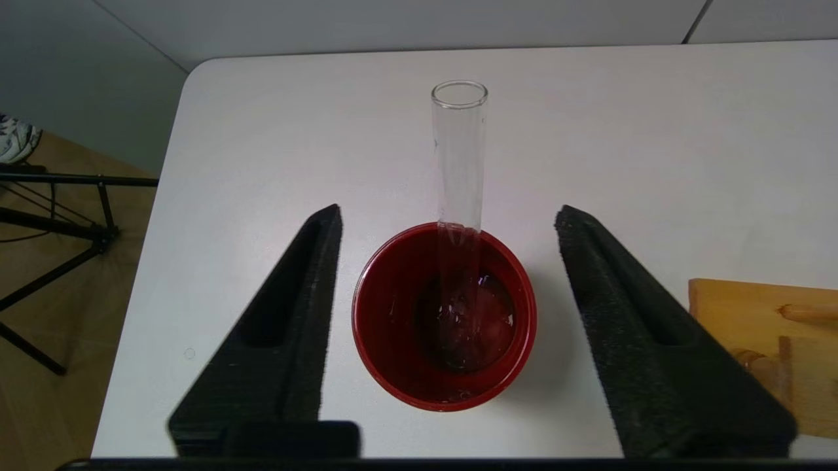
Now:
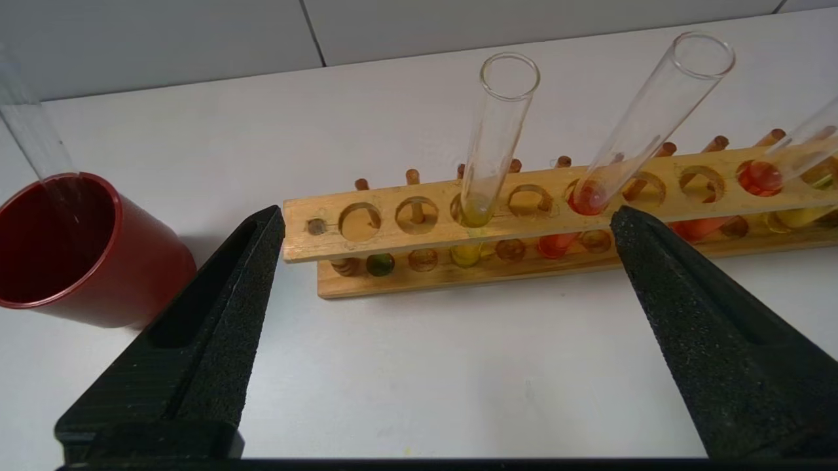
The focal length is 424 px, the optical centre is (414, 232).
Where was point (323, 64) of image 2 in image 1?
[684, 41]
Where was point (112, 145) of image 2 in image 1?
[396, 123]
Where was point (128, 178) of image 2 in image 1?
[419, 172]
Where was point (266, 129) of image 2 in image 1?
[598, 129]
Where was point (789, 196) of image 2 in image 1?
out of view
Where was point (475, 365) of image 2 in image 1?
out of view
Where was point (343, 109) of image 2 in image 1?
[712, 113]
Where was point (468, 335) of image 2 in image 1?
out of view
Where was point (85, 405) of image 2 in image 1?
on the gripper
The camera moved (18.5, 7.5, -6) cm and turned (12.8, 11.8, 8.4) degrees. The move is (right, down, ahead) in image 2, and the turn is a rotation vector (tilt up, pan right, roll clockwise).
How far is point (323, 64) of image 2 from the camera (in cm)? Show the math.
Match in image 1: (684, 41)
Lens distortion: small
Corrected for the turn = (684, 41) rotated by (-12.8, -11.8, -8.4) degrees = (541, 133)
Disparity in x = 541 - 323 = 218 px
Pixels from centre = 541 - 414 = 127 px
Depth = (focal length × move right - pixels from centre × move ahead) / disparity = (424 × 18.5 - 127 × (-6)) / 218 = (7844 - (-762)) / 218 = 8606 / 218 = 39.5 cm
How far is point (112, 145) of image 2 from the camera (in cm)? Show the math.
Match in image 1: (396, 123)
Lens distortion: small
Corrected for the turn = (396, 123) rotated by (-12.8, -11.8, -8.4) degrees = (299, 228)
Disparity in x = 299 - 112 = 187 px
Pixels from centre = 299 - 414 = -115 px
Depth = (focal length × move right - pixels from centre × move ahead) / disparity = (424 × 18.5 - (-115) × (-6)) / 187 = (7844 - 690) / 187 = 7154 / 187 = 38.3 cm
